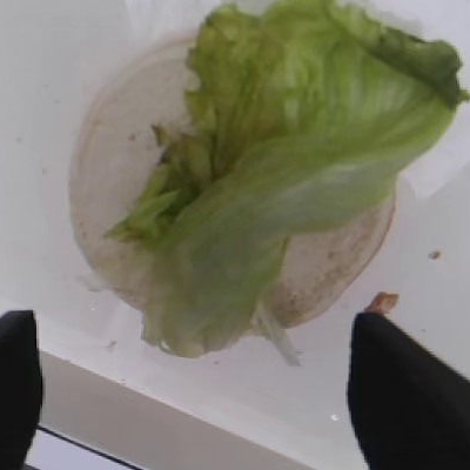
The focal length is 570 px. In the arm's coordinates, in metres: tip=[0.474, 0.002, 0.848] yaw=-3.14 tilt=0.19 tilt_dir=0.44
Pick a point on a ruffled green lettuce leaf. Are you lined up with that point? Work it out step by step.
Ruffled green lettuce leaf: pixel (287, 186)
Spot straight below the gripper: (215, 274)
Error right in the picture ≈ 0.016 m
Error up in the picture ≈ 0.027 m
Picture right, in the arm's axes = (cos(yaw), sin(yaw)) = (cos(-3.14), sin(-3.14)) = (-1.000, -0.002)
Picture up, in the arm's axes = (-sin(yaw), cos(yaw)) = (0.002, -1.000)
Move = error right × picture right + error up × picture up = 0.016 × (-1.000, -0.002) + 0.027 × (0.002, -1.000) = (-0.016, -0.027) m
Target = tip + move = (0.474, 0.002) + (-0.016, -0.027) = (0.458, -0.025) m
Distance to move = √((-0.016)² + (-0.027)²) = 0.031 m
Lined up (within 0.02 m)? 0.031 ≥ 0.02, so no
